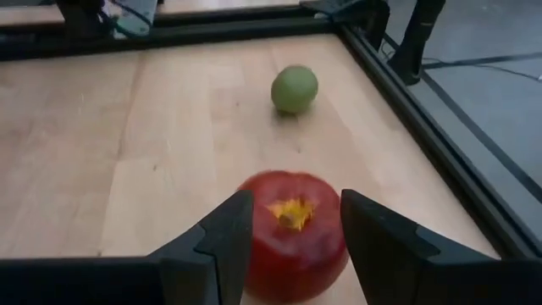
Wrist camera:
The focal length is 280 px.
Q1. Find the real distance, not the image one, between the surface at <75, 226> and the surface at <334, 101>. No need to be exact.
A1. Just about 0.28 m.

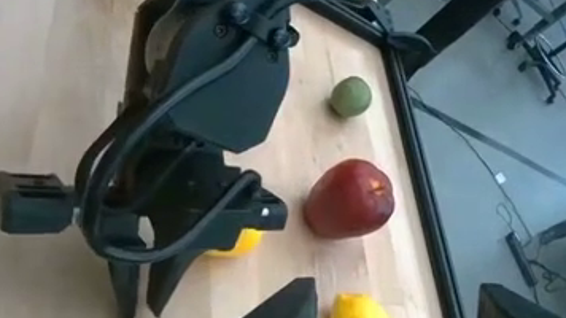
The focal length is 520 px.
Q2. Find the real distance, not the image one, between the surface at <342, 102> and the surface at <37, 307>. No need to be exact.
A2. Just about 0.41 m.

